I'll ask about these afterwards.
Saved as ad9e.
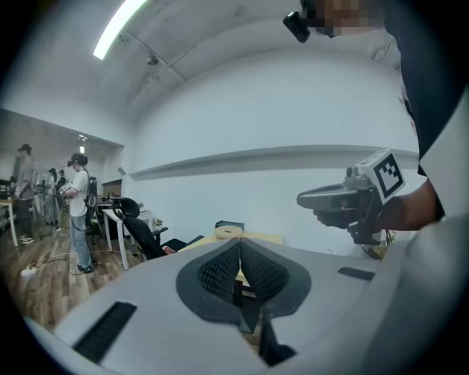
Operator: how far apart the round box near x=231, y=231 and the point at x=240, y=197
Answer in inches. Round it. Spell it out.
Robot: fifteen inches
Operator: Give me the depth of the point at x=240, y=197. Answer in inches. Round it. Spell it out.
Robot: forty-three inches
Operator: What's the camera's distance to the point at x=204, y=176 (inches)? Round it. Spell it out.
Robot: fifty-one inches
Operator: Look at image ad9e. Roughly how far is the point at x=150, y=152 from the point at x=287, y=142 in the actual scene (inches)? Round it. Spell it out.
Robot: eighty inches
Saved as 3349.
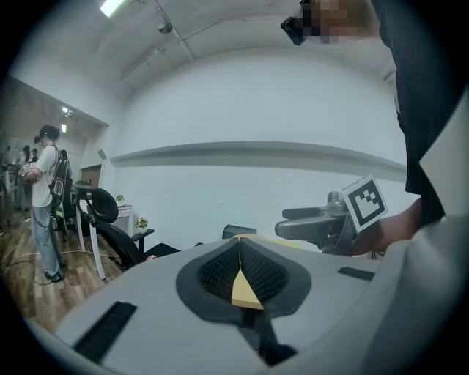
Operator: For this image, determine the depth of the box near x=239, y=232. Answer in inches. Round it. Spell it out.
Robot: thirty-one inches
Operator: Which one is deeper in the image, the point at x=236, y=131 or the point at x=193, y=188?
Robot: the point at x=193, y=188
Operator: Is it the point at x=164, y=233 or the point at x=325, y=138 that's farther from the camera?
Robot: the point at x=164, y=233
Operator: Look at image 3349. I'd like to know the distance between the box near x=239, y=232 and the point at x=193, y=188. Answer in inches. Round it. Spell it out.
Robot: twenty-three inches
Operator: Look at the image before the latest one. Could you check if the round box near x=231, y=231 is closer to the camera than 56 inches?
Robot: yep
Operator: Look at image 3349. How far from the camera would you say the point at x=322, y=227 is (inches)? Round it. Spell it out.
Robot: five inches
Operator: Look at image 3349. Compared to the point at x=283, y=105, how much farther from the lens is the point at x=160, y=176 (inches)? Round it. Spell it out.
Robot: fourteen inches
